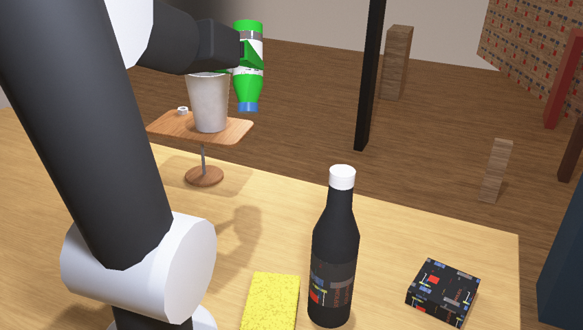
camera range to the box at column 443, row 292: 63 centimetres
larger camera distance the bottle at column 334, row 253 or the cup at column 209, row 100: The cup
viewer distance to the spot at pixel column 43, row 225: 78 centimetres
Distance (the cup at column 209, row 100, the box at column 443, row 292): 50 centimetres
est. distance the bottle at column 334, row 253 to the spot at pixel column 152, row 187: 24 centimetres
the spot at pixel column 152, row 187 vs the spot at pixel column 100, row 159 farther: The spot at pixel column 152, row 187
the spot at pixel column 128, row 60 depth value: 40 centimetres
